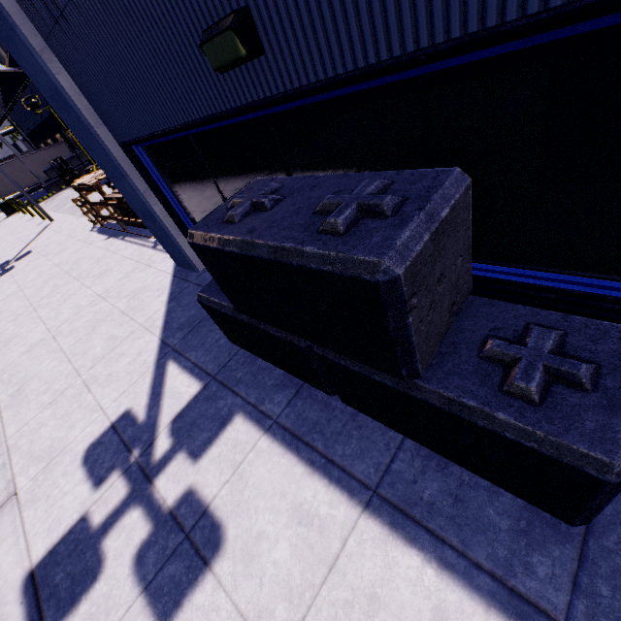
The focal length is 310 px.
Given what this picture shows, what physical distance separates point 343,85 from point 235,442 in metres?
3.37

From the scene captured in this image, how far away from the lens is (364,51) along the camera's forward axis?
1.91 meters

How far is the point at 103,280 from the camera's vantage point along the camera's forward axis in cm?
811

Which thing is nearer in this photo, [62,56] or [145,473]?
[145,473]

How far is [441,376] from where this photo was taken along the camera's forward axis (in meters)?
2.00

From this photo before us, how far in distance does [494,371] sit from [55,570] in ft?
14.3

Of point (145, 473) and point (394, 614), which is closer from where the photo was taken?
point (394, 614)

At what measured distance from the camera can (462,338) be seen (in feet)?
7.04

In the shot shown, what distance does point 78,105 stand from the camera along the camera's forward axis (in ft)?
14.8

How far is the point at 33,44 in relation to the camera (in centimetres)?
405

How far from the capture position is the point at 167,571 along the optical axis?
105 inches

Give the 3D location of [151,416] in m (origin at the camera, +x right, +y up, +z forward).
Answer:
(-2.07, -1.38, 4.04)

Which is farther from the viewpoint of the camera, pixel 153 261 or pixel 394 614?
pixel 153 261

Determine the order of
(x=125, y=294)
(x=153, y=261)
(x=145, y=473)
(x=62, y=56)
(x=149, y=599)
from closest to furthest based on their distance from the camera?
(x=149, y=599), (x=145, y=473), (x=62, y=56), (x=125, y=294), (x=153, y=261)

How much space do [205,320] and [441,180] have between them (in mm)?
4338

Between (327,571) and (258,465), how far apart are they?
1081mm

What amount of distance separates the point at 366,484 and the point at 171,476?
2.10m

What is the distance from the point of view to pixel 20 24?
3.94 m

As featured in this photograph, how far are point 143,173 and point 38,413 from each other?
4245 mm

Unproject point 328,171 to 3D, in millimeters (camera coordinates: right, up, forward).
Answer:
(168, 1302, 2904)

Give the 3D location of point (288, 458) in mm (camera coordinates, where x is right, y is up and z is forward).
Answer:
(-212, -1435, 3012)

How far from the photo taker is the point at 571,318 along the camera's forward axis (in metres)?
1.97

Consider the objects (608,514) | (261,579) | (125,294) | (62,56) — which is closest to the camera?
(608,514)
